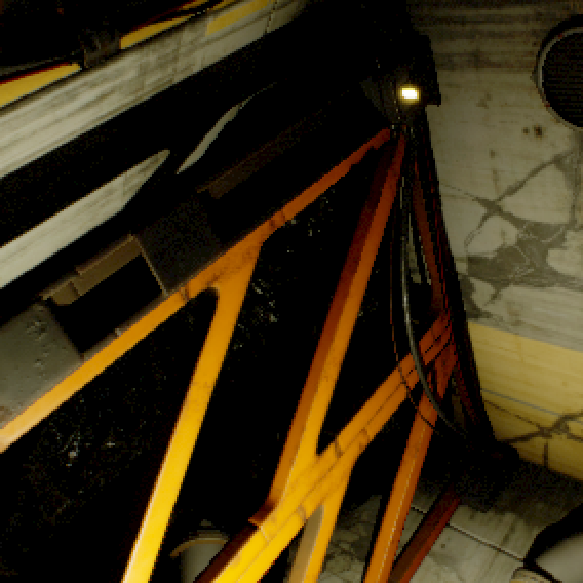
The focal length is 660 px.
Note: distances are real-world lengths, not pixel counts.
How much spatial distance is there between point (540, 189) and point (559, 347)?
5.85ft

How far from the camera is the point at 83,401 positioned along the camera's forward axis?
5.79 metres

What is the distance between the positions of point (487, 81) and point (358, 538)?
17.6 ft

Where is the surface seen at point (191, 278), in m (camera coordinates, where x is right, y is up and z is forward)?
(-0.57, 0.09, 4.15)

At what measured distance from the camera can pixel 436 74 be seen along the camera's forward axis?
515 centimetres

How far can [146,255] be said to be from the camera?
3.88m

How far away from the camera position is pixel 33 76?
10.9 ft

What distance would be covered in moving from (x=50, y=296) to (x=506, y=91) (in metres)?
3.43

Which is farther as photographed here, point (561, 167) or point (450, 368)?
point (450, 368)

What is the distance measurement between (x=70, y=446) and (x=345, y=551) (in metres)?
3.49

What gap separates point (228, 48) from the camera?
4.31 meters

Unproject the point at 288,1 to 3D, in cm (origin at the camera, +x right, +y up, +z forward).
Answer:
(1, 193, 440)

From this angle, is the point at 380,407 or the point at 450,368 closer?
the point at 380,407

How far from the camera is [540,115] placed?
4700 millimetres

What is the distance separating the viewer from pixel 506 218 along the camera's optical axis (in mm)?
5549

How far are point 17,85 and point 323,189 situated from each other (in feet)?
7.10

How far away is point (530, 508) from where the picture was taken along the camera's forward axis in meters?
7.17

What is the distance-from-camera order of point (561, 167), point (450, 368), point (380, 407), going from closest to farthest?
1. point (561, 167)
2. point (380, 407)
3. point (450, 368)

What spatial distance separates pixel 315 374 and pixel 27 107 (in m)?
2.90

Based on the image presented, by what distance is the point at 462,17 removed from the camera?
15.3ft

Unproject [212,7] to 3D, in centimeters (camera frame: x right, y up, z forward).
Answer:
(-42, 162, 384)

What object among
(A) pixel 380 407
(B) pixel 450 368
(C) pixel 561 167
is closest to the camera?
(C) pixel 561 167
